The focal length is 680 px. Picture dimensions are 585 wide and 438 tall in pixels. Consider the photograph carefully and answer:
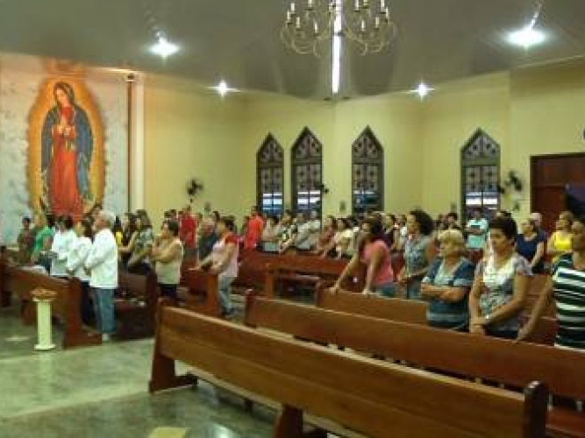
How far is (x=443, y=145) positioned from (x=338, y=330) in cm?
1541

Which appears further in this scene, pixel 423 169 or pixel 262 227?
pixel 423 169

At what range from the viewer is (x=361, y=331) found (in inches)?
185

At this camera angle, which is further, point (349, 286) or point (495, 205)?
point (495, 205)

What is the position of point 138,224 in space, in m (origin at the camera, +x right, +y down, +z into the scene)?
(-2.42, 0.09, 10.63)

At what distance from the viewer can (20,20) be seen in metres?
10.1

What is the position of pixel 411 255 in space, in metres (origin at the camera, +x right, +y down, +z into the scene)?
(1.15, 0.35, 6.51)

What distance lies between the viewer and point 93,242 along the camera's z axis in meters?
7.97

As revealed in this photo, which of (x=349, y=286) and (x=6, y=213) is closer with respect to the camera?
(x=349, y=286)

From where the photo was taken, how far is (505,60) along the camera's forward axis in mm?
12464

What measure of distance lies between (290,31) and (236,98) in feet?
32.7

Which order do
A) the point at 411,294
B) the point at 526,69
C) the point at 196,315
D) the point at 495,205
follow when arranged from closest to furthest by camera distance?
the point at 196,315 → the point at 411,294 → the point at 526,69 → the point at 495,205

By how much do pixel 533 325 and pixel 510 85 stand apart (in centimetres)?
1252

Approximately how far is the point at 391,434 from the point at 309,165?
16156 millimetres

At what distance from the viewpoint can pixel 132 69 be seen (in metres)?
13.5

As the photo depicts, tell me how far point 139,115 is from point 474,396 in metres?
16.9

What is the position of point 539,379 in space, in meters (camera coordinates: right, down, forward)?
(1.29, 0.84, 3.53)

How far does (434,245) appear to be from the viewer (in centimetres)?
658

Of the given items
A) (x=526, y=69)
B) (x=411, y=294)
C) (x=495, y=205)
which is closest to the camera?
(x=411, y=294)

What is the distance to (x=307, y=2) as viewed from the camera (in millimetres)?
9155

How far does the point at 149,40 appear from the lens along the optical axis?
11346 mm

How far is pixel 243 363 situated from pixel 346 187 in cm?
1424

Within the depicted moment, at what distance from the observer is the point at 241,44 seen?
11.7m
